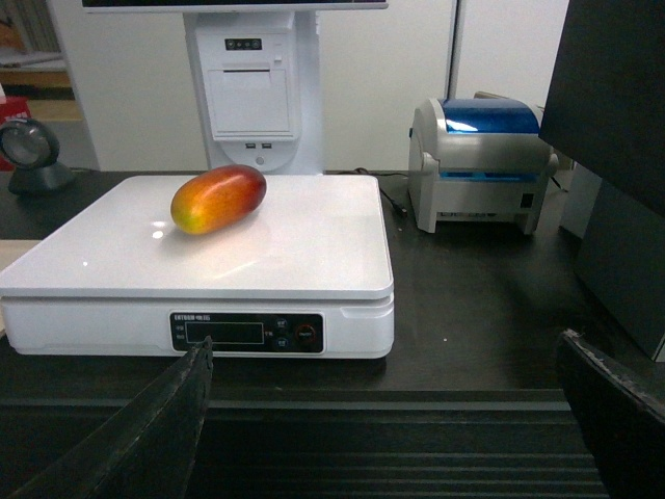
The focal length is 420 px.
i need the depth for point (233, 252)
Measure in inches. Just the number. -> 16.0
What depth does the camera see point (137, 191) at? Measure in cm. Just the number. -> 55.0
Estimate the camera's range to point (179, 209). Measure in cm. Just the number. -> 39.9
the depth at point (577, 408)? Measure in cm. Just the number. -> 9.0
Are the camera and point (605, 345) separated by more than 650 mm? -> no
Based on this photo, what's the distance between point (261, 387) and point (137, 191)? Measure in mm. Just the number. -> 333
